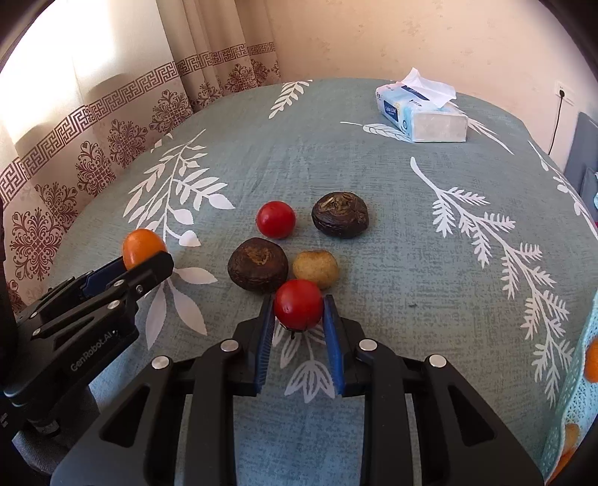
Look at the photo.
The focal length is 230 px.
**Question:** So how far away from us is the tissue pack at 422,112 in this picture?
**Answer:** 20.4 cm.

**Question:** Point 139,317 is how far from the camera?
**Answer:** 15.0 cm or so.

**Question:** For this image, determine the depth of the small yellowish fruit at 316,269.
**Answer:** Roughly 13.4 cm from the viewpoint.

**Question:** How far is the red tomato at 298,305 from me, looking through this camera?
**Answer:** Looks like 10.8 cm.

**Question:** Identify whichever of point 425,74 and point 244,64 lies farther from the camera.
**Answer:** Point 425,74, by depth.

